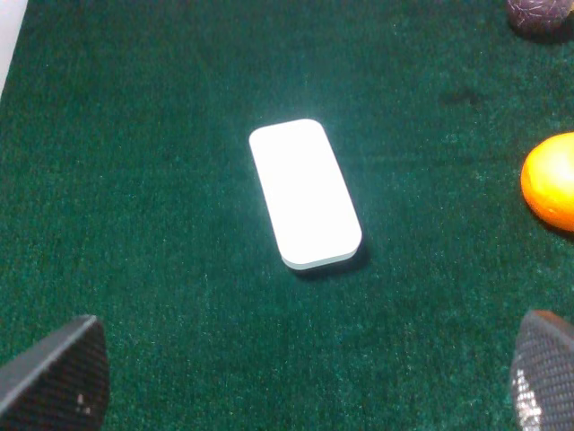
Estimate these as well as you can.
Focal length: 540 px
Measured from the camera, the surface at (397, 99) is 49.6 centimeters away.
Between the surface at (382, 133) and the surface at (398, 74), the distance is 7.5 centimeters.
Relative to the camera, the surface at (265, 218) sits at a depth of 43.0 centimeters.
Judging by eye, the surface at (108, 328) is 38.5 centimeters from the camera.
